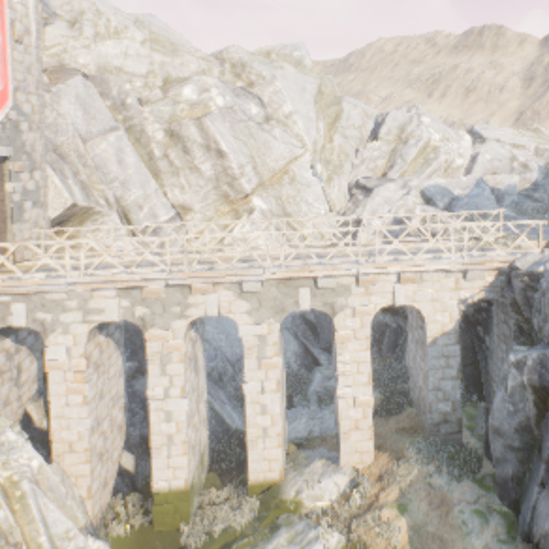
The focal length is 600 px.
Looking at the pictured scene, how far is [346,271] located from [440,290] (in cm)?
326

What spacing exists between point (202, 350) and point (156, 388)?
11.0 feet

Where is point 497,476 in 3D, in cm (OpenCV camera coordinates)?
(659, 579, 1784)

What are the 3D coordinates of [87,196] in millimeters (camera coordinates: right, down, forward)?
(-8409, -3845, 29380)

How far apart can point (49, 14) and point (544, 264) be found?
2915 centimetres

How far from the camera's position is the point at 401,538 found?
1735cm

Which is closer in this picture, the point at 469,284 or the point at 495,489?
the point at 495,489

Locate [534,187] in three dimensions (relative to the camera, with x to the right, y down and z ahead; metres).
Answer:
(17.85, -5.95, 38.55)

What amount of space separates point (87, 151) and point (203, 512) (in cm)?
1753

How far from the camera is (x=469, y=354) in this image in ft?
78.5

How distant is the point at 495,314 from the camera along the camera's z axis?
21853 mm

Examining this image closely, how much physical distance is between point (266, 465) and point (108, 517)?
18.0ft

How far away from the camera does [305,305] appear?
788 inches

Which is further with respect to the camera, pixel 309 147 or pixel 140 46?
pixel 309 147

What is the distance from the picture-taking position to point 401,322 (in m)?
31.9

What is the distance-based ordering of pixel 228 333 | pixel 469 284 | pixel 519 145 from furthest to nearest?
pixel 519 145 > pixel 228 333 > pixel 469 284

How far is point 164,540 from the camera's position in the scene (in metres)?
21.2

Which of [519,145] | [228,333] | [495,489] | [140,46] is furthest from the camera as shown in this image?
[519,145]

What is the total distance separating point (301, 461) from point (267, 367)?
14.1 ft

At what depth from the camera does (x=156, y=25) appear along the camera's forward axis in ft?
134

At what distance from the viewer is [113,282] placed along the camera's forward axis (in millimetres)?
19978

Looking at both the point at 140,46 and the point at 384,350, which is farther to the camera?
the point at 140,46

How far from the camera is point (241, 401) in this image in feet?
95.8
